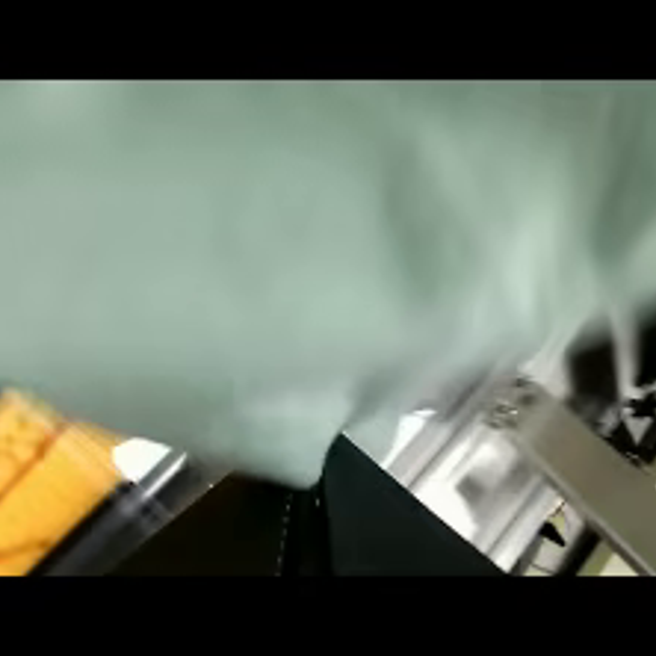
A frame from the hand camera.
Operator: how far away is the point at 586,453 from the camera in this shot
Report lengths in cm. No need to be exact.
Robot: 37
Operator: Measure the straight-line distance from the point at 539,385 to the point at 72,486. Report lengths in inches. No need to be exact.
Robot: 10
